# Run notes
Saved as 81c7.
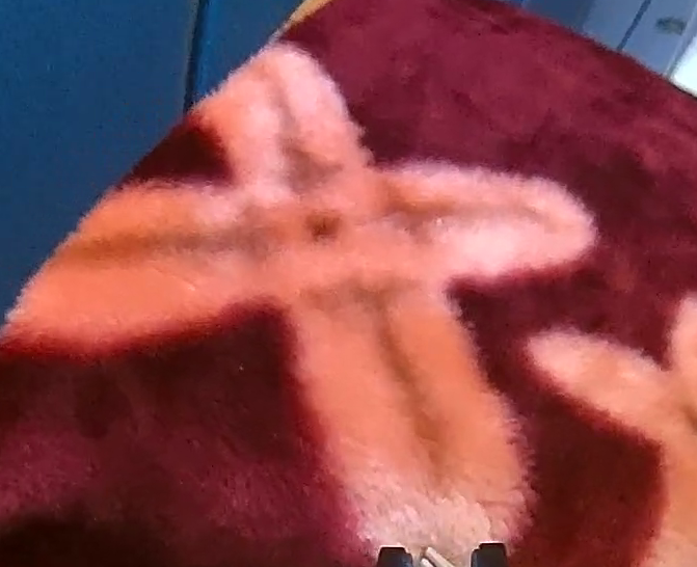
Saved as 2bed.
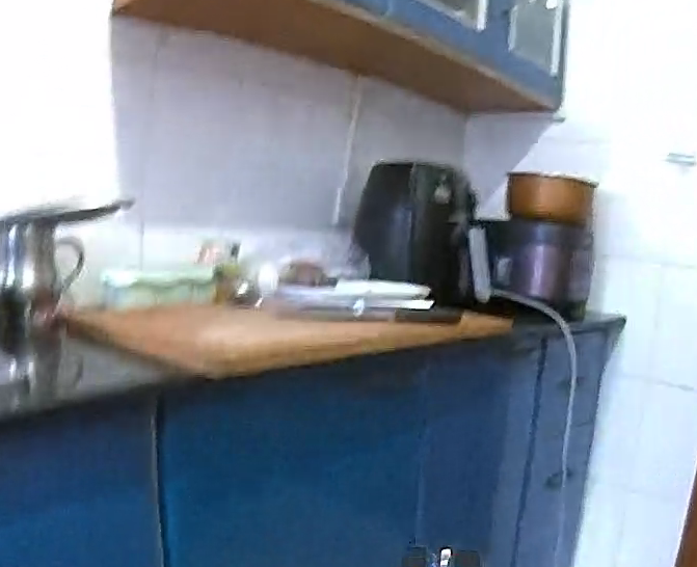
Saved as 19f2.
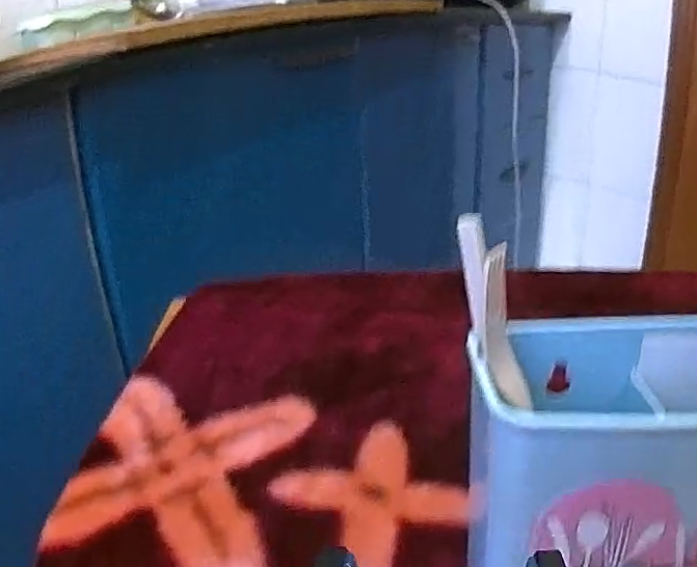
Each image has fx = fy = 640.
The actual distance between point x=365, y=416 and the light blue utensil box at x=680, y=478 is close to 197 mm.
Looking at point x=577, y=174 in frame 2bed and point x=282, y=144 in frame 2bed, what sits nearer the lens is point x=282, y=144 in frame 2bed.
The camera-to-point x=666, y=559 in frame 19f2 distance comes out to 187 mm.
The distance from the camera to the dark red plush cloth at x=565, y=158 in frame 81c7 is 215 mm.
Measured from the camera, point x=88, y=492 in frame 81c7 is 106 mm away.
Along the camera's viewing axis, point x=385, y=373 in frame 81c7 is 136 mm out.
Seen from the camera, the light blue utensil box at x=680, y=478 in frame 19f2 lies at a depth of 172 mm.
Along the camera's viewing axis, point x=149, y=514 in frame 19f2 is 287 mm out.
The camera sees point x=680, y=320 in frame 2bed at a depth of 1409 mm.
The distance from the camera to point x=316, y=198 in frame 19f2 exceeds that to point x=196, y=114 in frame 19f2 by 208 mm.
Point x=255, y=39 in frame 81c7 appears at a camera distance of 560 mm.
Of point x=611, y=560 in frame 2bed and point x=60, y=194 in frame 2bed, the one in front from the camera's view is point x=60, y=194 in frame 2bed.
